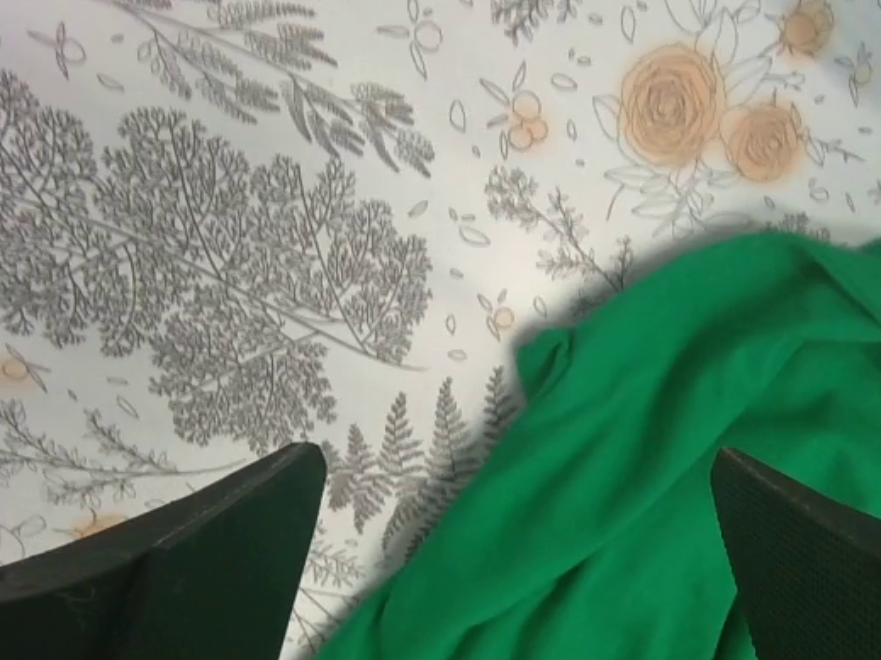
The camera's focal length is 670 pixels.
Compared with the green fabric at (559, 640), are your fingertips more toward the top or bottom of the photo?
top

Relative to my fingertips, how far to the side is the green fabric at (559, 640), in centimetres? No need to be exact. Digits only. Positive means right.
2

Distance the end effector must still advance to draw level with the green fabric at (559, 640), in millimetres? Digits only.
15

